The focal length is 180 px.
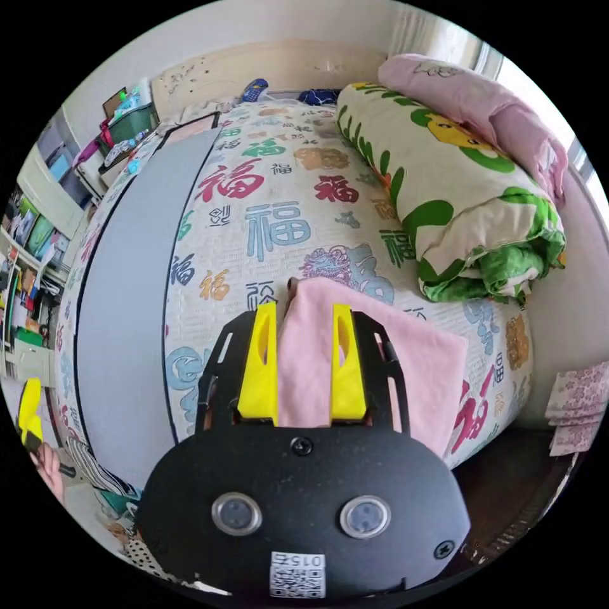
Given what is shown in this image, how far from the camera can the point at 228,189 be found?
20.29 inches

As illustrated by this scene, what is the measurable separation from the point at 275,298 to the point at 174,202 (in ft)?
1.90

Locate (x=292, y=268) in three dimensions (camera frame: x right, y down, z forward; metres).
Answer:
(-0.034, -0.106, 0.438)

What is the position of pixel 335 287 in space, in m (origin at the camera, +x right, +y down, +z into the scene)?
(0.063, -0.050, 0.386)

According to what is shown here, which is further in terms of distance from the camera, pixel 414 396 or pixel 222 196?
pixel 222 196

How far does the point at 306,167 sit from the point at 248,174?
0.734 ft

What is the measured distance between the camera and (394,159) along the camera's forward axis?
1.173ft

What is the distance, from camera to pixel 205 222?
1.555 ft

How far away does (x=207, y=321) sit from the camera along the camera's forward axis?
39.4 centimetres

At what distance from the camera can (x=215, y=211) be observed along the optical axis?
1.596 ft

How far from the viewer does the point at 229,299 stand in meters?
0.41

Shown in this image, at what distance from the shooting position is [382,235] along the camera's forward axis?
491 millimetres

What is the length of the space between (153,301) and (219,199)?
389 mm

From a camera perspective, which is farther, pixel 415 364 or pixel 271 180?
pixel 271 180

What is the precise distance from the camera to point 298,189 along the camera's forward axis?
0.53 metres

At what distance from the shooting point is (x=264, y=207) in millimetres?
494

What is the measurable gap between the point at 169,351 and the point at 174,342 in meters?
0.03

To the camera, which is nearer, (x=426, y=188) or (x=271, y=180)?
(x=426, y=188)

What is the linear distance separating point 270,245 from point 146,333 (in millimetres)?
415

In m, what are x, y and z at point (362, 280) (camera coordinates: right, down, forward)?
(0.144, -0.076, 0.440)

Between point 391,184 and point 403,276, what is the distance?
0.907 feet
